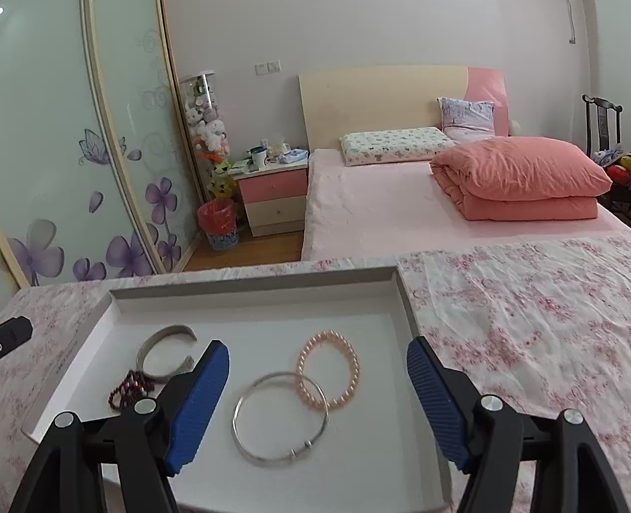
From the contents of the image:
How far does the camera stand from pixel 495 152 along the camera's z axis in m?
0.932

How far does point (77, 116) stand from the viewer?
3.113 ft

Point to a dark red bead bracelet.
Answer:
[131,389]

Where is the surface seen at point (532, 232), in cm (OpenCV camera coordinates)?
(75.2, -8.7, 86.6)

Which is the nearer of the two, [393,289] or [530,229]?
[393,289]

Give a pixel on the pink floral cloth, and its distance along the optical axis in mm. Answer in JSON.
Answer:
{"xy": [543, 339], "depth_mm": 200}

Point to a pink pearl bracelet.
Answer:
[329,369]

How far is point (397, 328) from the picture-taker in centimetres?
24.0

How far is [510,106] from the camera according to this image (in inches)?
70.25

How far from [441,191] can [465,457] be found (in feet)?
4.271

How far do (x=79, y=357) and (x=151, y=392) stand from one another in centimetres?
11.0

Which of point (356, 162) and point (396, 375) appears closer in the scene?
point (396, 375)

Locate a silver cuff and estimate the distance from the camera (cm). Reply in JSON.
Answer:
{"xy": [166, 354], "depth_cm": 25.1}

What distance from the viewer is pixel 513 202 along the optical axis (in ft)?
2.929

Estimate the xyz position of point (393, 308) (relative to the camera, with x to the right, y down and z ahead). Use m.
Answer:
(0.068, 0.045, 0.258)

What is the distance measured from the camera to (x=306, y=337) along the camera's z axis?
0.251 meters

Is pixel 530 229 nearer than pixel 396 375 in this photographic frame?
No

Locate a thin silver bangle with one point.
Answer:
[280, 421]

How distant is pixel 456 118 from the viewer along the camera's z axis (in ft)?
5.580

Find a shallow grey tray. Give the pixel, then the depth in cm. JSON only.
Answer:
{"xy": [250, 285], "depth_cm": 28.6}

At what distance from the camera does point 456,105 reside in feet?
5.486

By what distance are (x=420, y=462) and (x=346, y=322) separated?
5.42 inches

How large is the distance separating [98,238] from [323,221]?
3.320 ft
